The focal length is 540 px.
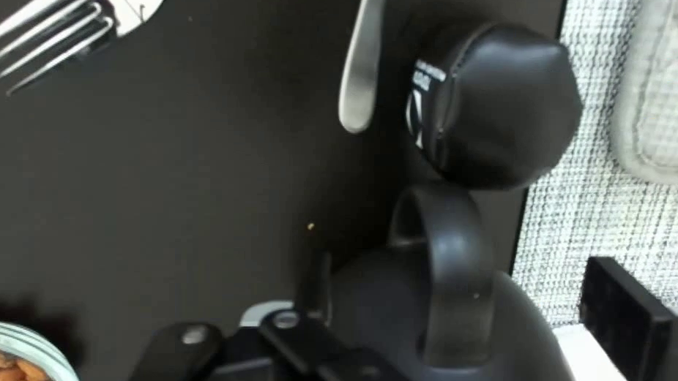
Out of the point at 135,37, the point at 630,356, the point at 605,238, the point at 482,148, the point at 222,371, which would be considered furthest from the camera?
the point at 605,238

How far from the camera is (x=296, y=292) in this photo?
0.252m

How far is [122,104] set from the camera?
0.207 metres

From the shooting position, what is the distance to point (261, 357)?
0.112 meters

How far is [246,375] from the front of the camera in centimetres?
11.1

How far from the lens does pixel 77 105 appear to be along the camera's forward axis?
20.6 centimetres

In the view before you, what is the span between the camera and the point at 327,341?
109 millimetres

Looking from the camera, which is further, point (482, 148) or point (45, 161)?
point (45, 161)

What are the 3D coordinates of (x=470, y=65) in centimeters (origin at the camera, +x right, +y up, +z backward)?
(4.1, 3.8, -16.7)

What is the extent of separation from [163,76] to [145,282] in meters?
0.094

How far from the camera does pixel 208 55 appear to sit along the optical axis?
7.97 inches

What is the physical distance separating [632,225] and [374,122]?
128mm

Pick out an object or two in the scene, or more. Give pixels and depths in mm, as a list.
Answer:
- smooth black mug (456, 325): 148 mm

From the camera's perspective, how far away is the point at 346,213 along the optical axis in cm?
23.6

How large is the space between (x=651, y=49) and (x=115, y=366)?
10.67 inches

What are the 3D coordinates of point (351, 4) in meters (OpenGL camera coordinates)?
(0.004, 0.067, -0.199)

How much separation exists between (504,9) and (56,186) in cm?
18.8

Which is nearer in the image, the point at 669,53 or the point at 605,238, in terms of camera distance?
the point at 669,53
